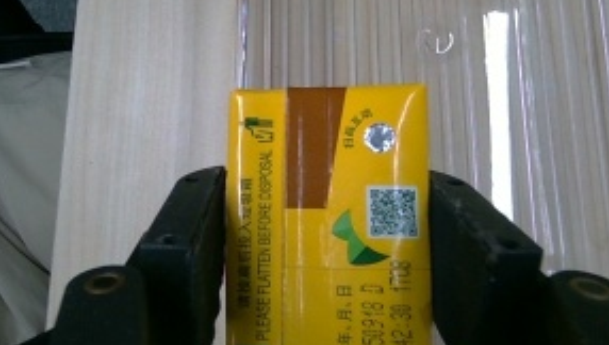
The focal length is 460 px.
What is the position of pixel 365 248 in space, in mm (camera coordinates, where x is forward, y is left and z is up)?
(73, -9, -12)

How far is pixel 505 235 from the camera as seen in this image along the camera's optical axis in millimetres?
68

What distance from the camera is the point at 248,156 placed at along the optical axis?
0.245ft

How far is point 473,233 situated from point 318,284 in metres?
0.024

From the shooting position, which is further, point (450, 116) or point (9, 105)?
point (9, 105)

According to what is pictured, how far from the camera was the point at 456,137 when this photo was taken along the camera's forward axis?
21.1 cm

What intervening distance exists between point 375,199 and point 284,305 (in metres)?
0.022

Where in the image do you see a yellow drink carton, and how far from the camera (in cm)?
(326, 254), 7.2 cm

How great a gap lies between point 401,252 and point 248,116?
0.033 metres

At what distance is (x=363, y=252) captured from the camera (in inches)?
2.86

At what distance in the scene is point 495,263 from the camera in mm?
63

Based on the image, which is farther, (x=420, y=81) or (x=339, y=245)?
(x=420, y=81)

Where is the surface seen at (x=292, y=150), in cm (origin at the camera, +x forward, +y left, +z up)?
(7.5, 0.2, 0.4)

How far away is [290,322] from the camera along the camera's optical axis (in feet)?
0.232

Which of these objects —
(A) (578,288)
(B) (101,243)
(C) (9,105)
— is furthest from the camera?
(C) (9,105)

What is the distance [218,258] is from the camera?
2.96 inches

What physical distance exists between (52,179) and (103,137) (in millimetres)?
114

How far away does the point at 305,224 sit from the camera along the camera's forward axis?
0.073m
